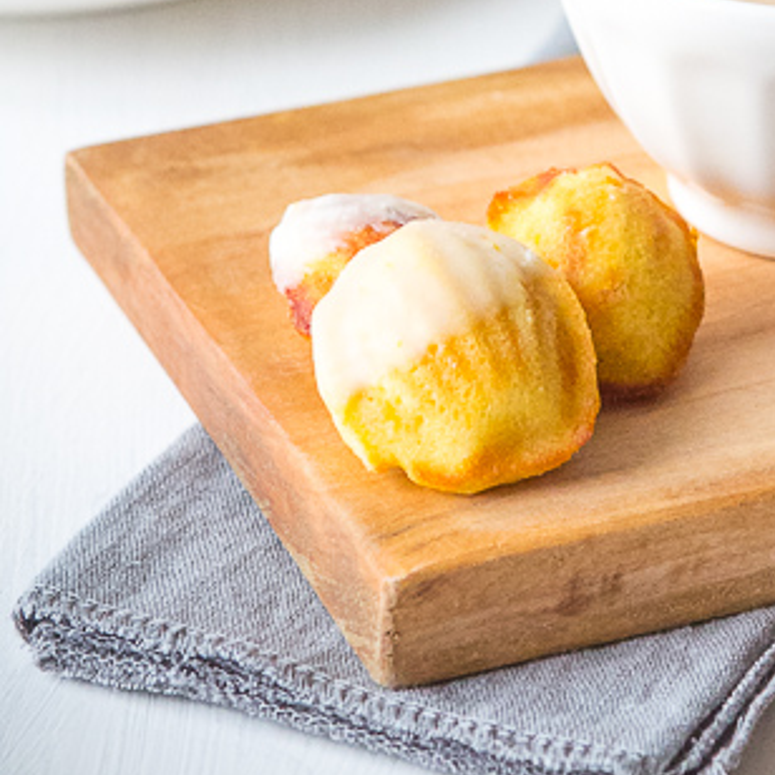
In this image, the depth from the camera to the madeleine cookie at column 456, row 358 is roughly 45.8 centimetres.
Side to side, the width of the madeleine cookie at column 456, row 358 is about 4.7 centimetres.
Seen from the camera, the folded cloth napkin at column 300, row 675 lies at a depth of 45.6 centimetres.
